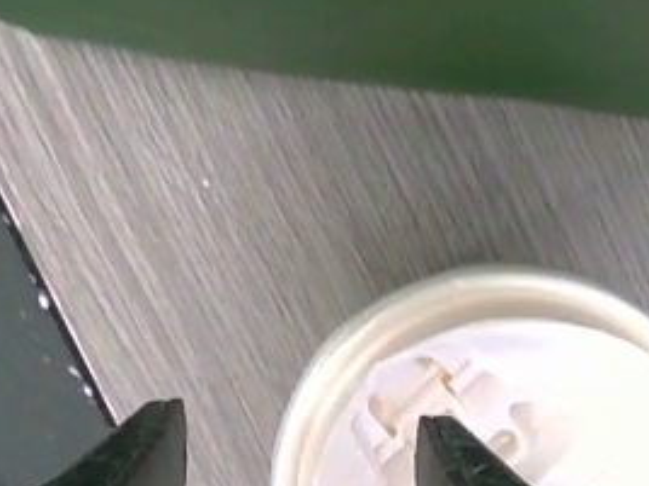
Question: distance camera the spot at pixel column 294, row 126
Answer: Estimated at 0.285 m.

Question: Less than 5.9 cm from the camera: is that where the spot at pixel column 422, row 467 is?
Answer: no

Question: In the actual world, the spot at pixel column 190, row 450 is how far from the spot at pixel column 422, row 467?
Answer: I get 0.172 m.

